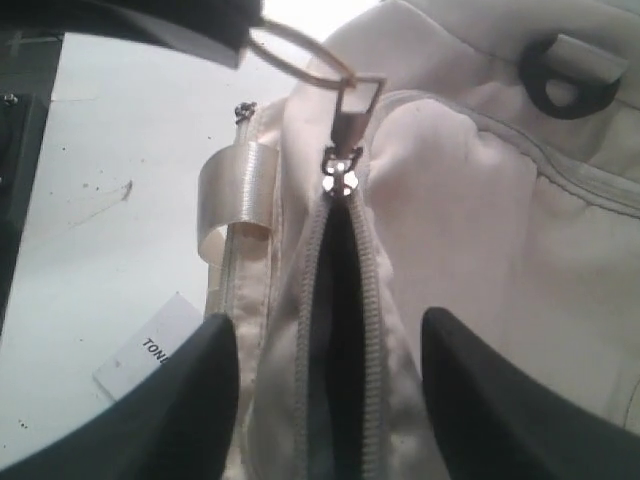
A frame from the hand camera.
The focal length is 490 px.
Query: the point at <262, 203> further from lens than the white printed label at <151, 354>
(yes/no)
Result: No.
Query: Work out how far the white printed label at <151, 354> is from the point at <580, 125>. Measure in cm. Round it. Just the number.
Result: 28
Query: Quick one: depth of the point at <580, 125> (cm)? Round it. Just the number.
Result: 26
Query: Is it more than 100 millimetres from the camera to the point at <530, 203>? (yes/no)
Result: Yes.
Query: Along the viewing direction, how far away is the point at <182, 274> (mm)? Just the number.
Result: 333
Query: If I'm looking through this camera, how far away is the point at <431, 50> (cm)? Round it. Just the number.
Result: 24
